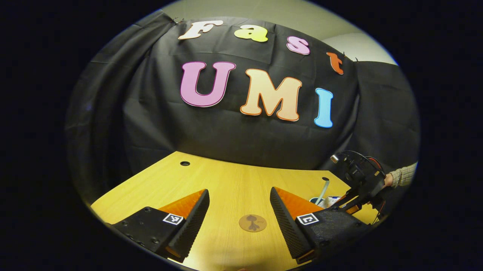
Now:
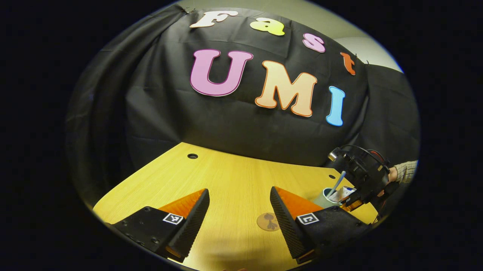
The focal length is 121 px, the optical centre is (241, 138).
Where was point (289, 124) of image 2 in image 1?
[276, 129]
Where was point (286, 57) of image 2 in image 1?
[269, 63]
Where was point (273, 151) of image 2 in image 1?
[262, 156]
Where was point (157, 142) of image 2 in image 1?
[153, 151]
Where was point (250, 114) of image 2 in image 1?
[237, 122]
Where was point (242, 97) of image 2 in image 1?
[228, 106]
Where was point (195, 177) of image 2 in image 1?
[185, 182]
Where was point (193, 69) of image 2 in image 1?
[182, 81]
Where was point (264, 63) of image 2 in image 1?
[247, 71]
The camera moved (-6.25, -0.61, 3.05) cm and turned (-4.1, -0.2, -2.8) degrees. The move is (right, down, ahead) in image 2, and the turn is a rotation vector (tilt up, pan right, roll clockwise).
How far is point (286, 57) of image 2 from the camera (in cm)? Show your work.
Same point in image 1: (269, 63)
Lens distortion: too large to triangulate
Depth ≈ 50.5 cm
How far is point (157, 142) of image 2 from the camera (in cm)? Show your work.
Same point in image 1: (153, 151)
Lens distortion: too large to triangulate
Depth ≈ 60.0 cm
